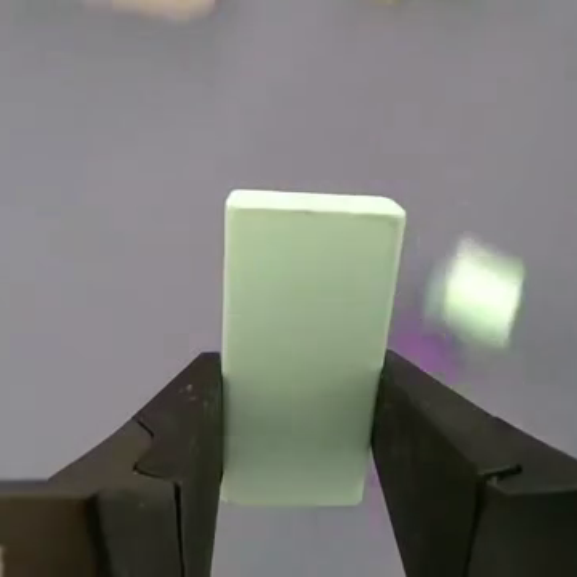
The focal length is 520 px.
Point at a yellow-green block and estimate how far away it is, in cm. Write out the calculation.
Pixel: (313, 242)
Opposite edges: (224, 346), (384, 353)
Apparent span = √((384 - 224)² + (353 - 346)²) = 160 px
Actual span ≈ 2.8 cm
Depth = focal length × actual span / apparent span = 520 × 2.8 / 160 = 9.1 cm
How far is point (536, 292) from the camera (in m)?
0.245
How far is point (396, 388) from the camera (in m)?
0.087
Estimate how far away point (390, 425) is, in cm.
8.8
